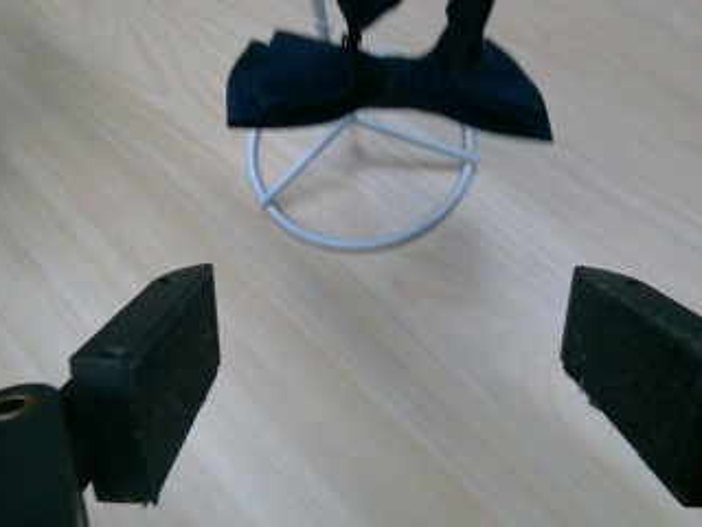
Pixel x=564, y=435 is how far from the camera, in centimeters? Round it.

22

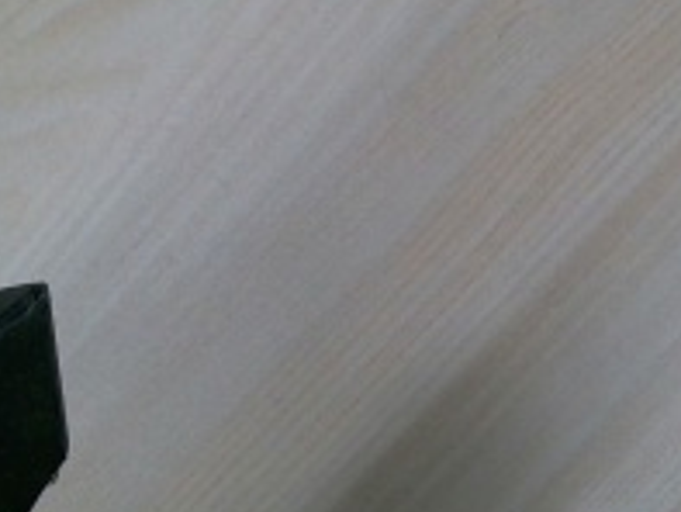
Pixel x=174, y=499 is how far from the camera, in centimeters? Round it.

15

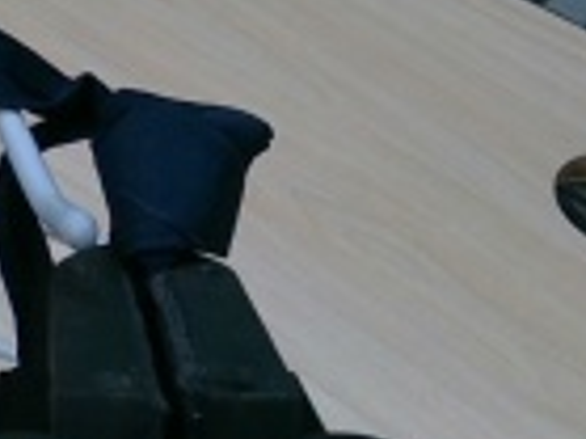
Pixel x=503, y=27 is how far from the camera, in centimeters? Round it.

46

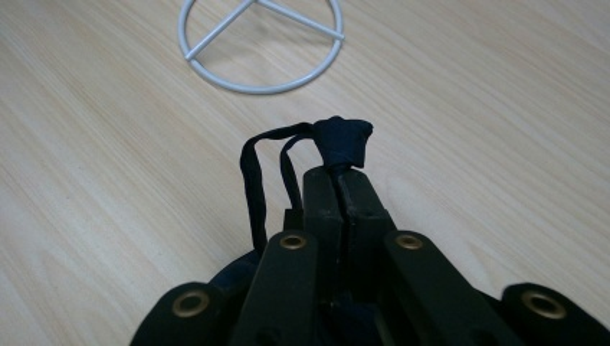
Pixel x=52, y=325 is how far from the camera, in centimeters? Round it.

18

